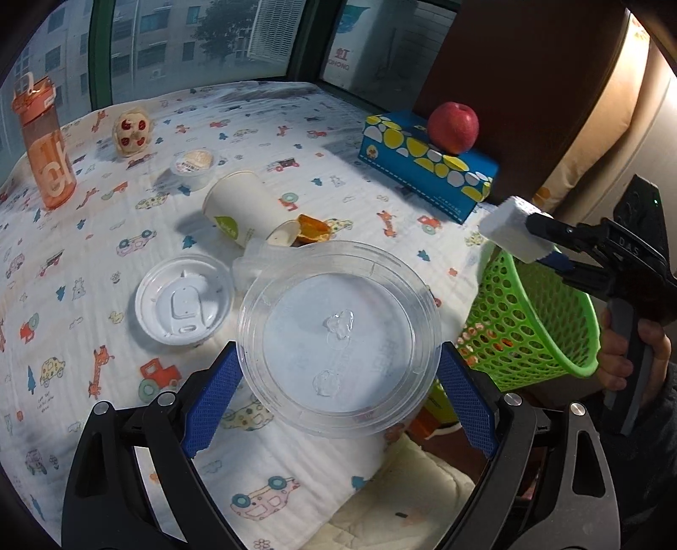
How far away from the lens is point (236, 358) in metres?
0.11

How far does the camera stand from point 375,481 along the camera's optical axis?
0.713ft

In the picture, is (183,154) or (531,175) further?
(531,175)

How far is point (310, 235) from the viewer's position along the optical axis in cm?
27.9

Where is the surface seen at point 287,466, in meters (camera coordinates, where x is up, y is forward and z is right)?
(-0.142, 0.151, -0.040)

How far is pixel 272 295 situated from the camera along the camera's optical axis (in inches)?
5.12

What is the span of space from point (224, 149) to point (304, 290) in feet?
1.18

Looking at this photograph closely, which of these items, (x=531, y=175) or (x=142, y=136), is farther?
(x=531, y=175)

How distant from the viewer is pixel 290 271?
135 mm

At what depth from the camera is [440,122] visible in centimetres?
31.6

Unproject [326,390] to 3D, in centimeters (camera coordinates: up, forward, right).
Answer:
(-5.3, 11.0, -0.6)

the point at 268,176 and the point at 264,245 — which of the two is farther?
the point at 268,176

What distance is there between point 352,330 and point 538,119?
19.60 inches

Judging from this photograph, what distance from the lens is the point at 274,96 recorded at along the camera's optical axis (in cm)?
55.6

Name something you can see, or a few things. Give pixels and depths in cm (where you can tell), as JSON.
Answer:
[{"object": "clear round plastic lid", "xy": [339, 334]}, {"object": "small toy", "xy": [129, 130]}, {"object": "block", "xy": [512, 228], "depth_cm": 17.9}, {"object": "red apple", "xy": [453, 126], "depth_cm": 30.8}, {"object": "tipped paper cup", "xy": [241, 207], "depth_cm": 22.6}, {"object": "white cup lid", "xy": [184, 304], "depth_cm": 20.5}]

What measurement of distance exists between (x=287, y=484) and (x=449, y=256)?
1.039ft

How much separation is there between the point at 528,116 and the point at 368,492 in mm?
614

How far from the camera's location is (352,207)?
34.5 cm
